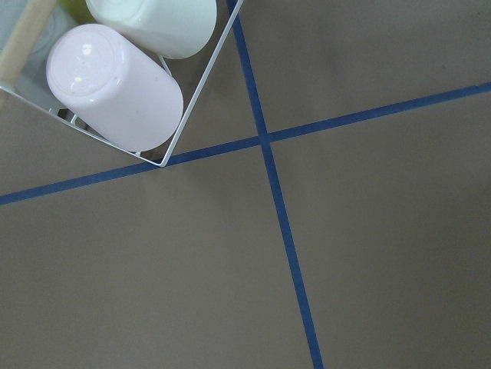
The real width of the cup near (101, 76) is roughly 0.060m.
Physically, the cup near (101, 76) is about 0.099m in length.
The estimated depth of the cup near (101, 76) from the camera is 0.219m.
